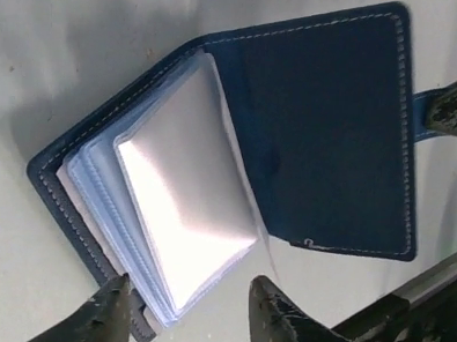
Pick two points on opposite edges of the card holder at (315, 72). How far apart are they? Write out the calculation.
Physical size: about 12.9 cm
Edges: (55, 216), (413, 118)
Size in pixels = sqrt((413 - 55)^2 + (216 - 118)^2) = 371 px
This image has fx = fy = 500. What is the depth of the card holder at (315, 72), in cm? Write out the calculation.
Distance = focal length * physical size / size in pixels = 500 * 12.9 / 371 = 17.4 cm
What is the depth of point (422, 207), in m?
0.36
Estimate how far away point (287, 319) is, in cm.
10.7
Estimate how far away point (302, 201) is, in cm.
21.4
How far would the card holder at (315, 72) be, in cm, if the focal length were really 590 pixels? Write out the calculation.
Distance = focal length * physical size / size in pixels = 590 * 12.9 / 371 = 20.5 cm
